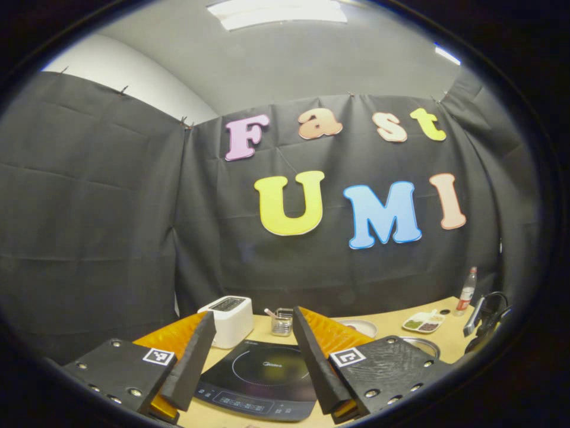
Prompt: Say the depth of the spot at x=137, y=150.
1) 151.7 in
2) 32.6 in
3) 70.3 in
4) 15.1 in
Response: 2) 32.6 in

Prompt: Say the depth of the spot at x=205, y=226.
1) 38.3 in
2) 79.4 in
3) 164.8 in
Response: 1) 38.3 in

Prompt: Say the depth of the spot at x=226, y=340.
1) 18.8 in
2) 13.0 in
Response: 1) 18.8 in

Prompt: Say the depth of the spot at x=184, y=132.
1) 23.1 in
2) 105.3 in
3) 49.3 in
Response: 3) 49.3 in

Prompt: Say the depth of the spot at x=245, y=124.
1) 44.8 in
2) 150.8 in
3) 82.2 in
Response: 1) 44.8 in

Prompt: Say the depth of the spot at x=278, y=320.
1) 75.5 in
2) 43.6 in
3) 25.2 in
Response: 3) 25.2 in

